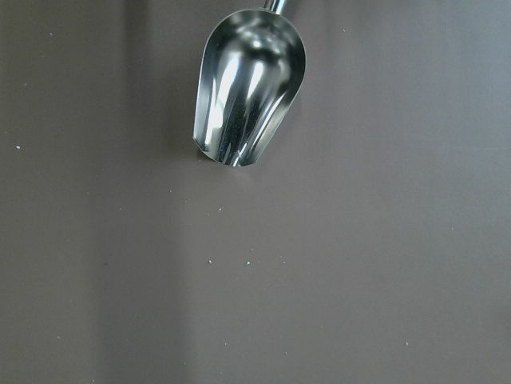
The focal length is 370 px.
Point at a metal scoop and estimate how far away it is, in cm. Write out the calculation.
Location: (248, 96)
Opposite edges: (200, 75), (298, 88)
Size in pixels = √((298 − 200)² + (88 − 75)²) = 99 px
True size ≈ 9.4 cm
Depth = focal length × true size ÷ size in pixels = 370 × 9.4 ÷ 99 = 35.1 cm
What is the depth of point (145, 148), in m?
0.38
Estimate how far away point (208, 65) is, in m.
0.34
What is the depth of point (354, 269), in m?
0.39
